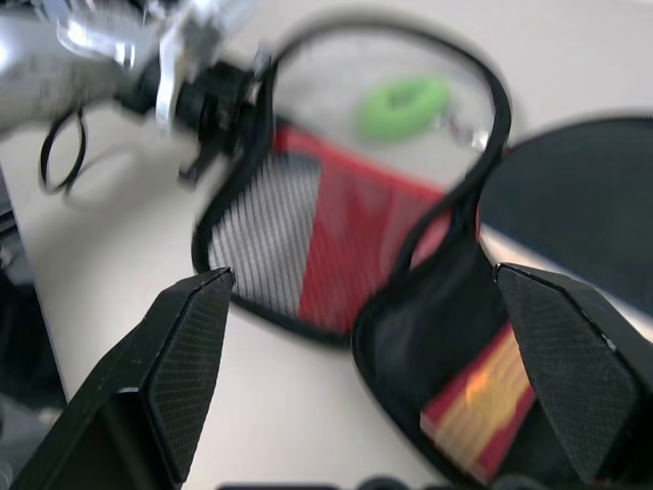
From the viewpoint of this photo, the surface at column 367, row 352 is 20 cm away.
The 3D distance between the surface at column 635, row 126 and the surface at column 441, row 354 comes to 21 cm.
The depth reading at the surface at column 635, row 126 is 26 cm.
